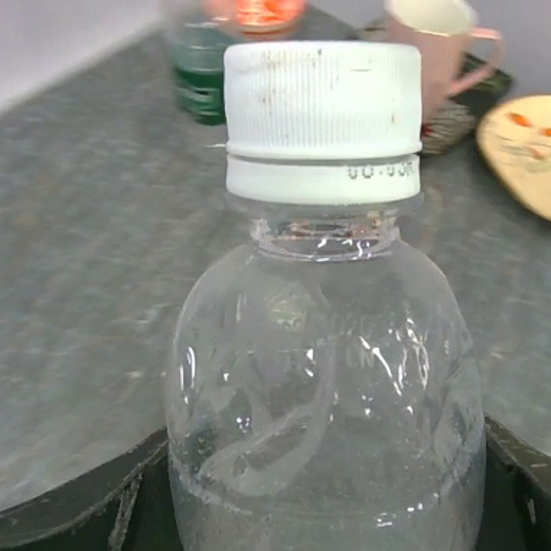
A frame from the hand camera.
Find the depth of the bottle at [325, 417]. 84 millimetres
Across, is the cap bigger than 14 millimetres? yep
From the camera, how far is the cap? 75 millimetres
